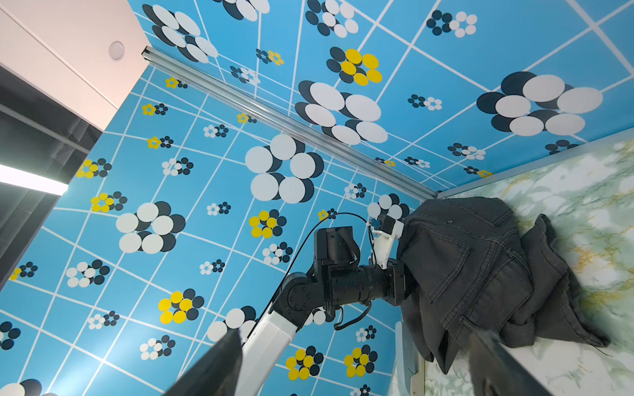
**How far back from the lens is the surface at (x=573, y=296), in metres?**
0.326 m

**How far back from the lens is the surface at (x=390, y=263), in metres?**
0.476 m

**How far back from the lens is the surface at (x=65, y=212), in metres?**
0.730 m

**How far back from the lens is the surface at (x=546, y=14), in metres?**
0.290 m

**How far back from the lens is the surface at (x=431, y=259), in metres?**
0.471 m

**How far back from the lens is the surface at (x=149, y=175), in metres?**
0.767 m

